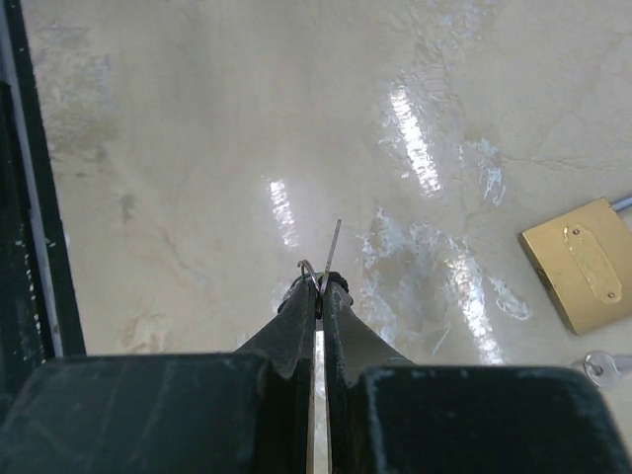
From the camera, how far is the spot at <394, 344>? Answer in inches. Roughly is fine. Return JSON.
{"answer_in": 10}
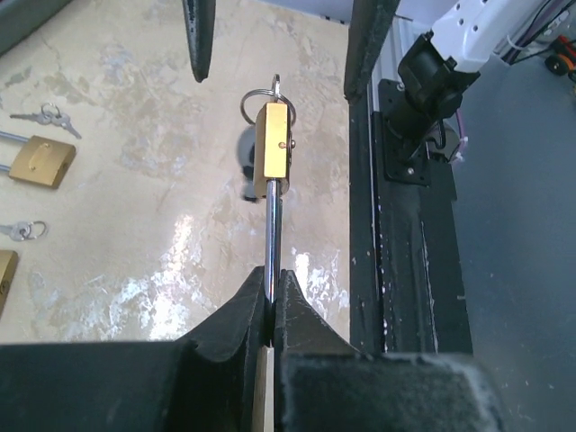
From the camera, how far is the spot at <228, 240>? Answer in inches. Roughly is fine. Return JSON.
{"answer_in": 16}
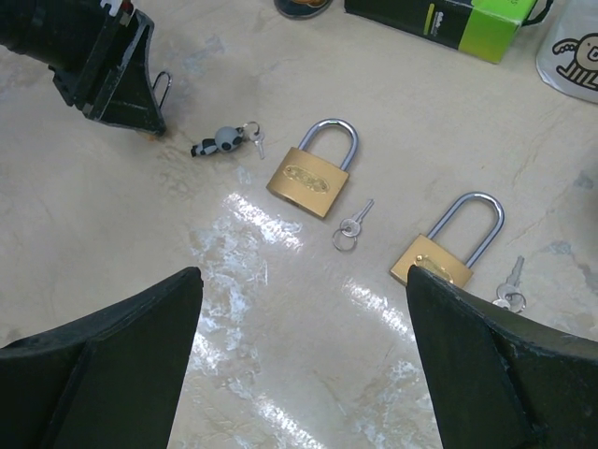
From the camera, how far is the spot at <69, 127>? Answer in inches. Roughly is fine. Return JSON.
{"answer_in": 17}
